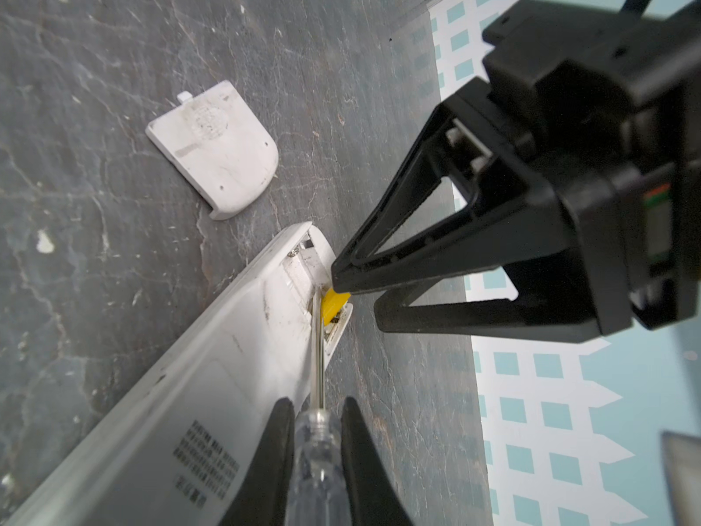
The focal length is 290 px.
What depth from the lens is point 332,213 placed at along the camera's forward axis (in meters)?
0.19

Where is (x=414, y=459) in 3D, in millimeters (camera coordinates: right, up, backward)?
(48, -145, -246)

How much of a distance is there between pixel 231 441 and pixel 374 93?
0.925ft

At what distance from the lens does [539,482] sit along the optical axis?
0.44 m

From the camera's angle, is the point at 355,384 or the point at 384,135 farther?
the point at 384,135

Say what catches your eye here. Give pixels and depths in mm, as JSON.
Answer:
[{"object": "white remote control", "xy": [177, 410], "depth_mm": 77}, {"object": "detached white battery cover", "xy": [217, 150], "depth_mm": 112}]

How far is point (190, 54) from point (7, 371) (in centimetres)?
11.9

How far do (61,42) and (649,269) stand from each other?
0.606 feet

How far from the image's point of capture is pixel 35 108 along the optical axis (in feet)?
0.23

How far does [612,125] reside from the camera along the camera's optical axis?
0.239ft

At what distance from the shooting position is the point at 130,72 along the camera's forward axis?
92 mm

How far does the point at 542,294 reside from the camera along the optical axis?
120 millimetres

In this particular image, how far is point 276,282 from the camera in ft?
0.38

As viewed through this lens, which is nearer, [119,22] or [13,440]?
[13,440]

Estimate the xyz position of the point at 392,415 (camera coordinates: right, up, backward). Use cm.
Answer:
(2.9, -10.4, -22.3)

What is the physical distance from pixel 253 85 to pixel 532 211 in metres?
0.14

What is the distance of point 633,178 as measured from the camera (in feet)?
0.25

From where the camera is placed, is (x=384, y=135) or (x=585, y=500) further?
(x=585, y=500)
